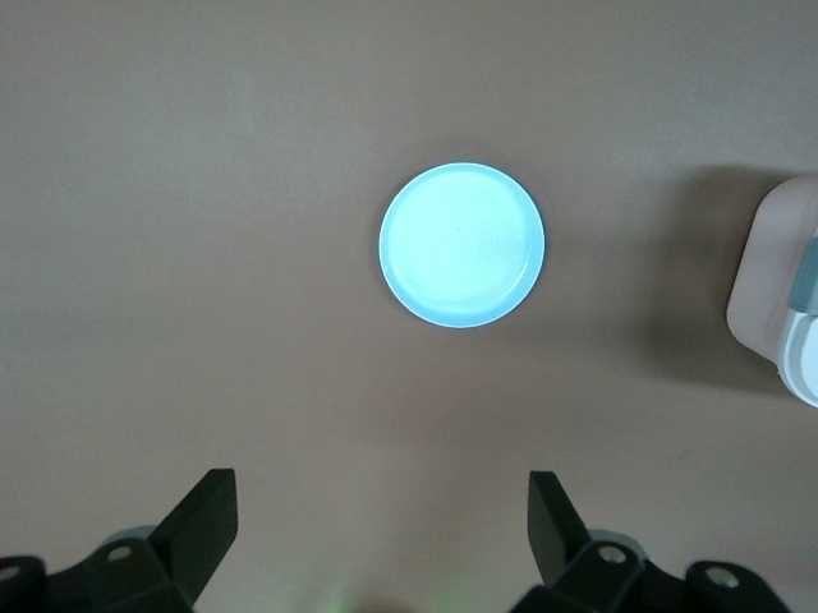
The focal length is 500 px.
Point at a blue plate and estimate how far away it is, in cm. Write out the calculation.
Position in the image: (462, 245)
Edges: (380, 245), (545, 245)
Size in the image = 545 - 380 = 165 px
Physical size ≈ 18.5 cm
Depth = focal length * physical size / size in the image = 500 * 18.5 / 165 = 56.1 cm
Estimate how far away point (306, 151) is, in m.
0.55
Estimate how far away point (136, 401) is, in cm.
63.3
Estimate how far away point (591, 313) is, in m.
0.59
